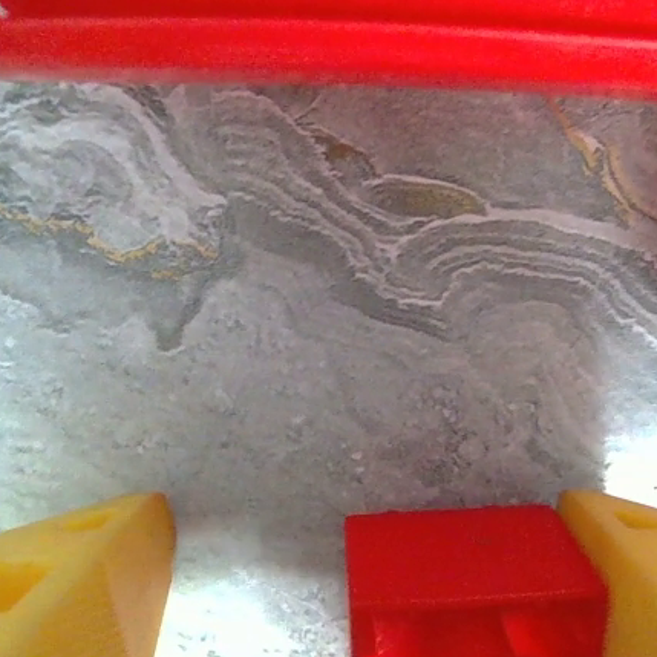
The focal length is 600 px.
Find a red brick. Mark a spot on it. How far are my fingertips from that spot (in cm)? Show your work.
Where the fingertips would meet: pixel (360, 527), depth ≈ 9.3 cm
Red brick: pixel (475, 584), depth ≈ 7.5 cm
Ahead = object depth − fingertip depth = 7.5 − 9.3 = -1.8 cm
Right of the fingertips ≈ 1.4 cm
Down from the fingertips ≈ 0.0 cm
Distance = √(ahead² + right² + down²) = √((-1.8)² + 1.4² + 0.0²) = 2.3 cm
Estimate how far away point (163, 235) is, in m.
0.084
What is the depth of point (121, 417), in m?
0.090
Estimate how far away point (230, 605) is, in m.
0.098
